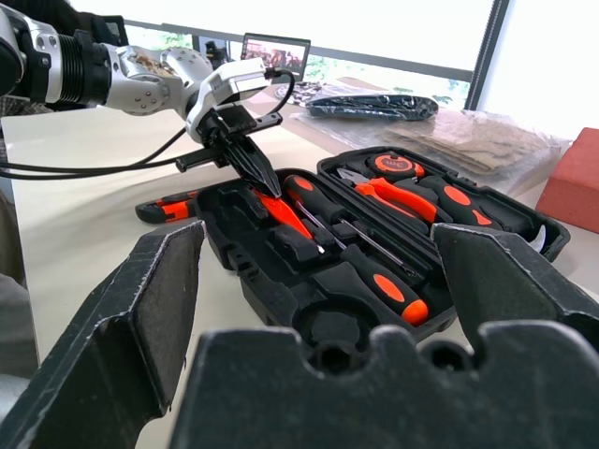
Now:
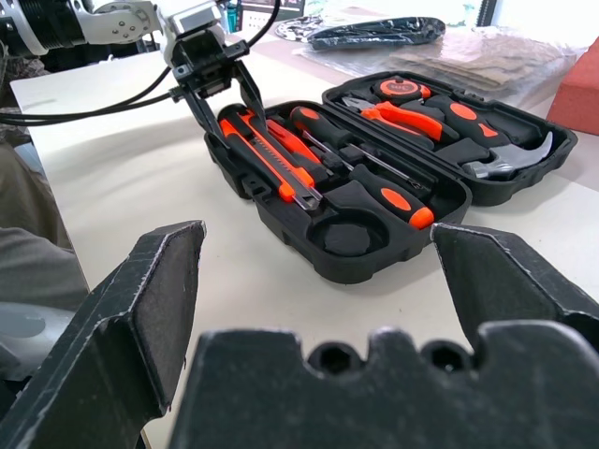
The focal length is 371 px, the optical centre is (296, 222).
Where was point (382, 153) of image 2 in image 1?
[375, 233]
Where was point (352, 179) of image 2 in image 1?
[344, 259]
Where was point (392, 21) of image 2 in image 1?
[388, 97]
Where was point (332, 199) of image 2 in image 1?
[322, 282]
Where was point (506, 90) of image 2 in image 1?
[497, 175]
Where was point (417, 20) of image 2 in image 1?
[412, 98]
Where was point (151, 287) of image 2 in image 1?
on the gripper
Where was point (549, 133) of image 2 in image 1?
[542, 226]
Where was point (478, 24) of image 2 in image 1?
[466, 108]
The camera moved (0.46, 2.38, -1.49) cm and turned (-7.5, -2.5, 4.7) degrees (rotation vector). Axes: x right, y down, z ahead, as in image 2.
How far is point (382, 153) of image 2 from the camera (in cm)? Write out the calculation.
Match in image 1: (375, 233)
Lens distortion: small
Corrected for the turn = (375, 233) rotated by (7.5, 2.5, -4.7) degrees = (391, 177)
Shift in y = 177 - 153 = 24 px
Pixels from centre = 177 - 222 = -45 px
Depth = (focal length * move down - pixels from centre * move ahead) / shift = (371 * 2.38 - (-45) * (-1.49)) / 24 = (882.98 - 67.05) / 24 = 815.93 / 24 = 34.0 cm
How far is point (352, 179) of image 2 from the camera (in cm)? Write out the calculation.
Match in image 1: (344, 259)
Lens distortion: small
Corrected for the turn = (344, 259) rotated by (7.5, 2.5, -4.7) degrees = (361, 206)
Shift in y = 206 - 179 = 27 px
Pixels from centre = 206 - 222 = -16 px
Depth = (focal length * move down - pixels from centre * move ahead) / shift = (371 * 2.38 - (-16) * (-1.49)) / 27 = (882.98 - 23.84) / 27 = 859.14 / 27 = 31.8 cm
